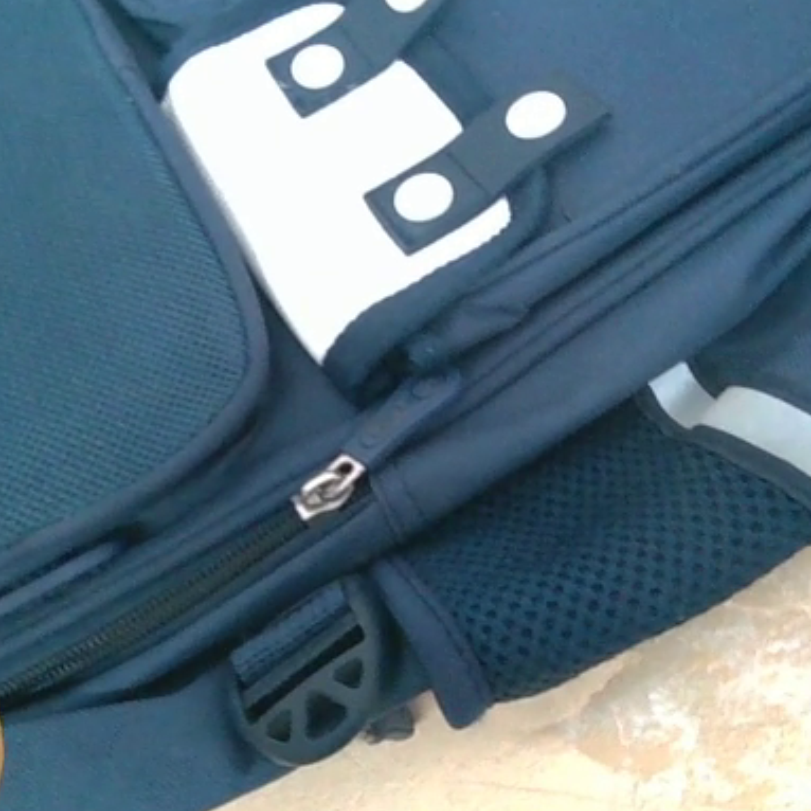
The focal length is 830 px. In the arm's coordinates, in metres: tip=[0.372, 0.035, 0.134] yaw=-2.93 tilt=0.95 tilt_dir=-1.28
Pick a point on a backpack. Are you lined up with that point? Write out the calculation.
Backpack: at (9, 229)
Spot straight below the gripper: (481, 797)
Gap right in the picture ≈ -0.109 m
Gap up in the picture ≈ 0.128 m
Picture right, in the arm's axes = (cos(yaw), sin(yaw)) = (cos(-2.93), sin(-2.93)) = (-0.978, -0.210)
Picture up, in the arm's axes = (-sin(yaw), cos(yaw)) = (0.210, -0.978)
Move = gap right × picture right + gap up × picture up = -0.109 × (-0.978, -0.210) + 0.128 × (0.210, -0.978) = (0.133, -0.102) m
Target = tip + move = (0.372, 0.035) + (0.133, -0.102) = (0.505, -0.067) m
Distance to move = √(0.133² + (-0.102)²) = 0.168 m
Lined up (within 0.02 m)? 0.168 ≥ 0.02, so no
